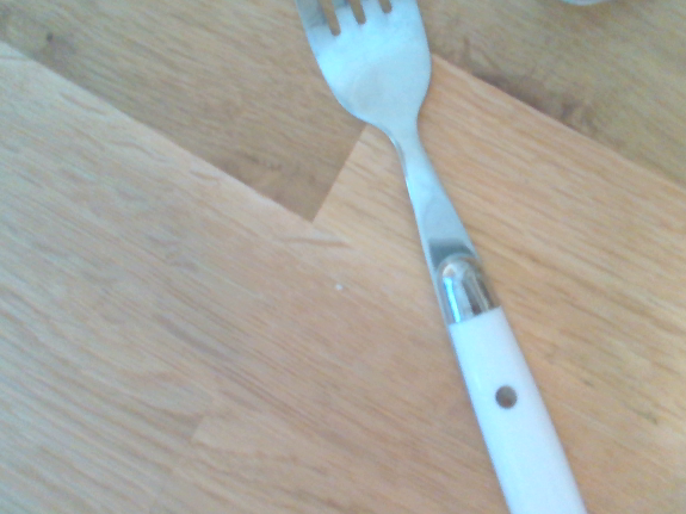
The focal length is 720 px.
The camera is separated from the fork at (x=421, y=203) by 17 cm.
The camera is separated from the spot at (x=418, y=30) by 17 cm.
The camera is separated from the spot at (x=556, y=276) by 17 cm.
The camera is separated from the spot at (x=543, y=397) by 17 cm.
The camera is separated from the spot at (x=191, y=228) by 18 cm.
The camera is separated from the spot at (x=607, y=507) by 17 cm.
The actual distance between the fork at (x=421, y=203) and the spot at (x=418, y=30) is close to 4 cm.
